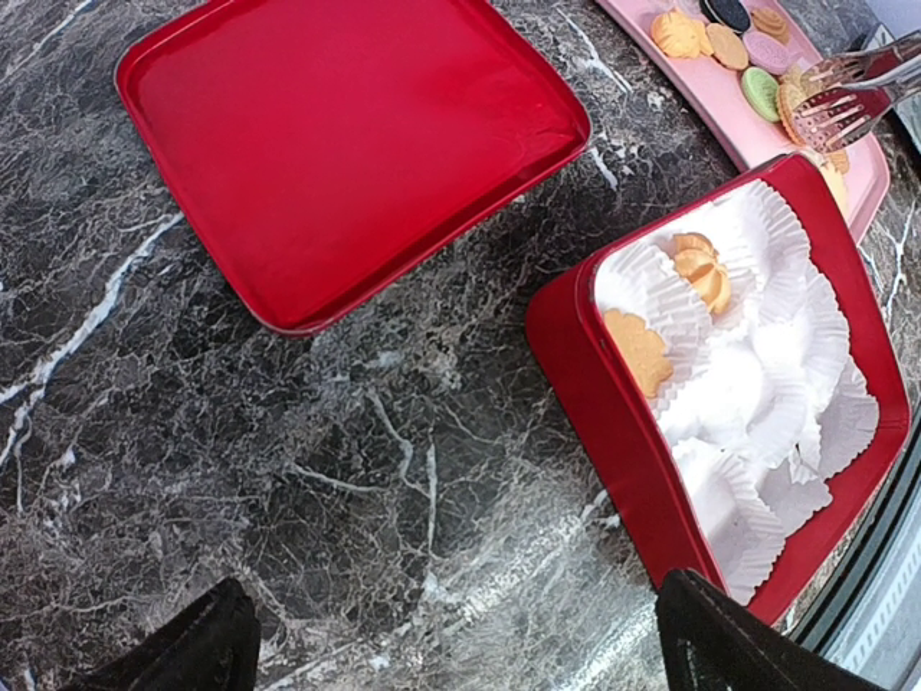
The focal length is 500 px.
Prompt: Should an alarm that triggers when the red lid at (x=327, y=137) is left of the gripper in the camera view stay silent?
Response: no

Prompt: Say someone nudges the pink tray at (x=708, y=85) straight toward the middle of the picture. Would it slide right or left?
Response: left

